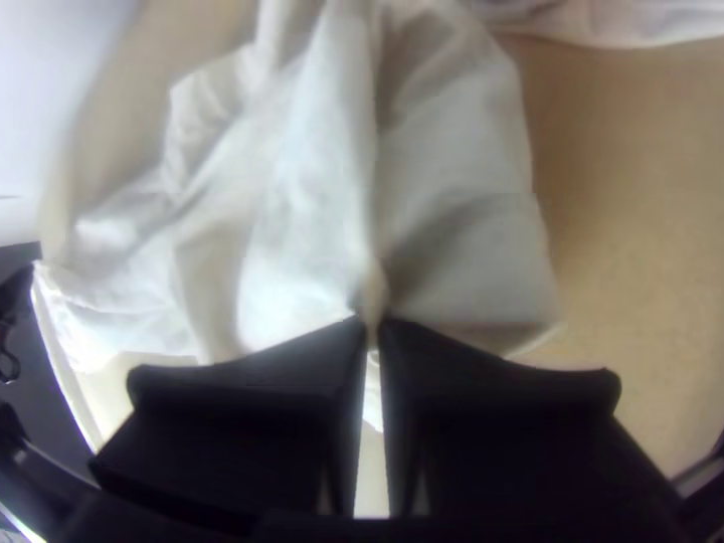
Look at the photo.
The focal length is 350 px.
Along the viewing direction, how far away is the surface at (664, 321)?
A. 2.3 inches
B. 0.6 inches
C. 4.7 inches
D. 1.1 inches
C
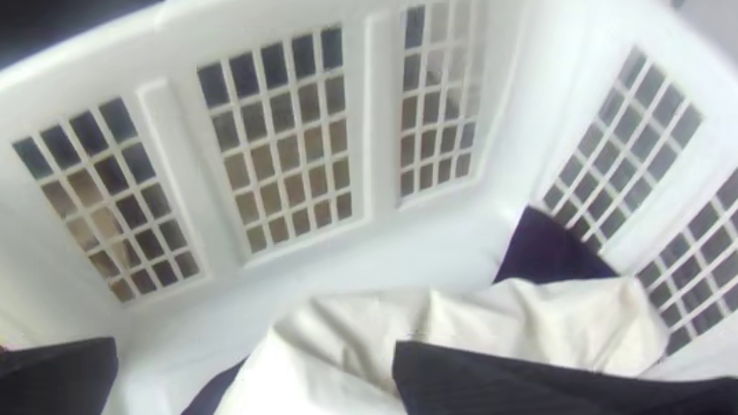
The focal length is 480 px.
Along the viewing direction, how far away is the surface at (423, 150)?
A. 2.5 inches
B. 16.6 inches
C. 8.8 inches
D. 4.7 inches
B
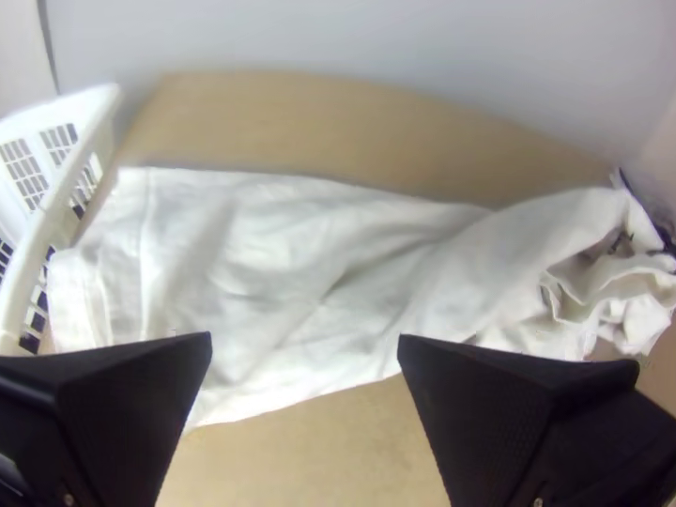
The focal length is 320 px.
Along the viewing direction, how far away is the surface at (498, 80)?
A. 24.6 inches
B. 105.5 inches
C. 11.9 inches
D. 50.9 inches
A
